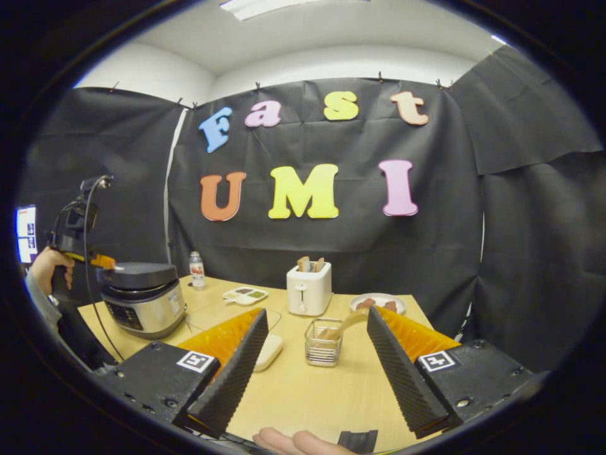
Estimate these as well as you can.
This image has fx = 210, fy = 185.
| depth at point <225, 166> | 107.4 cm |
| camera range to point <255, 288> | 87.0 cm |
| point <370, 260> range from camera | 86.5 cm |
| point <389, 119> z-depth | 89.3 cm |
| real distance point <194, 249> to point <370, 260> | 98.5 cm |
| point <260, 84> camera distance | 111.2 cm |
